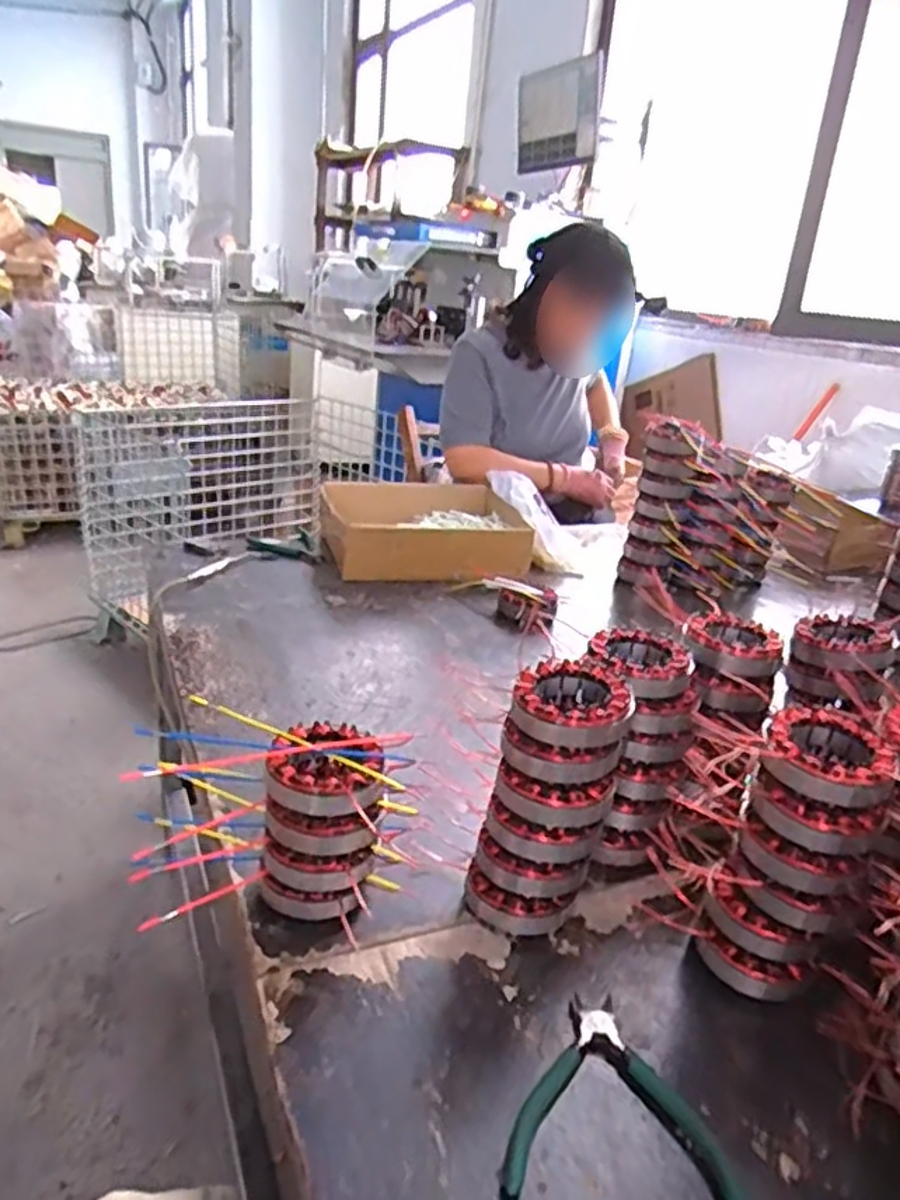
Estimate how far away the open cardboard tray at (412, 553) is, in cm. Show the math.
Endpoints: (320, 531), (533, 531)
True size ~ 36.4 cm
Size in the image = 533 - 320 = 213 px
Focal length ~ 810 px
Distance from the camera = focal length * true size / size in the image = 810 * 36.4 / 213 = 138.4 cm
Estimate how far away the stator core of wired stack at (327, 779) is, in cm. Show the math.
Endpoints: (265, 767), (384, 766)
True size ~ 8.7 cm
Size in the image = sqrt((384 - 265)**2 + (767 - 766)**2) = 119 px
Distance from the camera = focal length * true size / size in the image = 810 * 8.7 / 119 = 59.2 cm
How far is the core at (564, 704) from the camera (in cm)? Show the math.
Endpoints: (510, 704), (634, 704)
True size ~ 9.2 cm
Size in the image = 634 - 510 = 124 px
Distance from the camera = focal length * true size / size in the image = 810 * 9.2 / 124 = 60.1 cm
